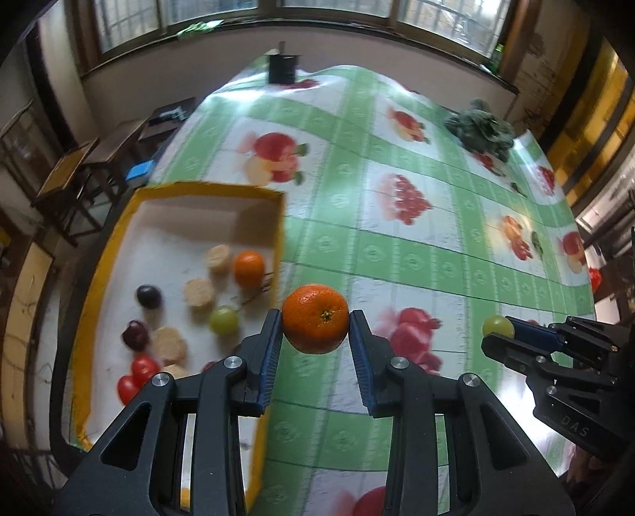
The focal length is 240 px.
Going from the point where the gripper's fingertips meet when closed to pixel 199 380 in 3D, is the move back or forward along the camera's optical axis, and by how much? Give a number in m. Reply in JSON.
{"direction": "back", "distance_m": 0.060}

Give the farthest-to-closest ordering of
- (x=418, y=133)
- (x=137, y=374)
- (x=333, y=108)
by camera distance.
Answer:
(x=418, y=133)
(x=333, y=108)
(x=137, y=374)

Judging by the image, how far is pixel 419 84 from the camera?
0.94 m

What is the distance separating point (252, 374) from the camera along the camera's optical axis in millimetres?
75

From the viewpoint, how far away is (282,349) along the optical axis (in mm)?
209

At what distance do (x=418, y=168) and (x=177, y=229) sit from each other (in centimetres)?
35.5

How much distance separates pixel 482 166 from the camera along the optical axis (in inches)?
15.31

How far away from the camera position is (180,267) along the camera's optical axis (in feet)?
0.74

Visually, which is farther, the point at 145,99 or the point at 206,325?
the point at 145,99

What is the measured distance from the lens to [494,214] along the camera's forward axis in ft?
1.06

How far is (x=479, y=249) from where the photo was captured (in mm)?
282

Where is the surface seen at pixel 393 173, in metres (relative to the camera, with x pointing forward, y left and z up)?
(0.334, -0.116, 0.127)

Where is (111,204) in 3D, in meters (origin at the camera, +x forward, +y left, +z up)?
(1.137, 1.298, 0.353)

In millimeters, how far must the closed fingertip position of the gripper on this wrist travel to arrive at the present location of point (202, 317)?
133

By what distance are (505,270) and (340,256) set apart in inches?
9.65

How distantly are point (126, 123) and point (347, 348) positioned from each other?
4.992 feet

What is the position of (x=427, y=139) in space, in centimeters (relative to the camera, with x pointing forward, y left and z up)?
(39.5, -21.6, 22.9)

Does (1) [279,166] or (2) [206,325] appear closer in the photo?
(2) [206,325]

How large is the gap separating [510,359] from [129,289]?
33.7 centimetres

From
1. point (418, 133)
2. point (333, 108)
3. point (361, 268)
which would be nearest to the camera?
point (361, 268)

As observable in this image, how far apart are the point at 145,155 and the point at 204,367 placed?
1.59m

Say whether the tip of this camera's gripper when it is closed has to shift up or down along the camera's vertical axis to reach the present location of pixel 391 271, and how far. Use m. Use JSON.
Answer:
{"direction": "up", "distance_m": 0.022}

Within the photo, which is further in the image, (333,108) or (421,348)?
(333,108)

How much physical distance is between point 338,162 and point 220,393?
1.054 feet

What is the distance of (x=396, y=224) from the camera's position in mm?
286

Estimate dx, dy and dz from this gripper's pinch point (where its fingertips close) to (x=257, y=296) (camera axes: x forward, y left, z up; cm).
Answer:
(9.2, 5.3, 0.0)

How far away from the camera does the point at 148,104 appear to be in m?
1.01
